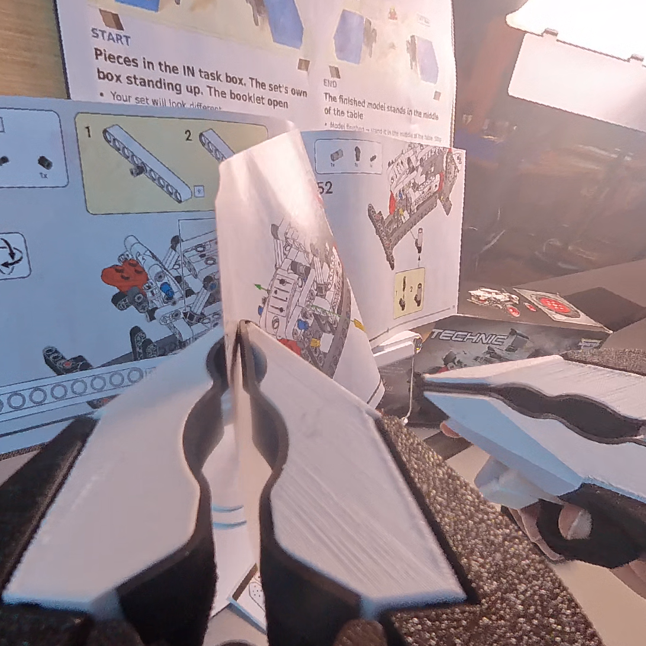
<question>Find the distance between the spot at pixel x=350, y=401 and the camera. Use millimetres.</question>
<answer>103mm</answer>
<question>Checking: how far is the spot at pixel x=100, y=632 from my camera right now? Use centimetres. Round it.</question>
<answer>5cm</answer>
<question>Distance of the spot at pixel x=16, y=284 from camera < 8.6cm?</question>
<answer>No</answer>
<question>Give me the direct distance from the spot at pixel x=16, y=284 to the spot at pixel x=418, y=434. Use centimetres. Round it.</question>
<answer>46cm</answer>
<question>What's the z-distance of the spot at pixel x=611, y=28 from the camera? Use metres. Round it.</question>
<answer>0.56m</answer>
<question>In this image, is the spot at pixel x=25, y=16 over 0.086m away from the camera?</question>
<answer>Yes</answer>
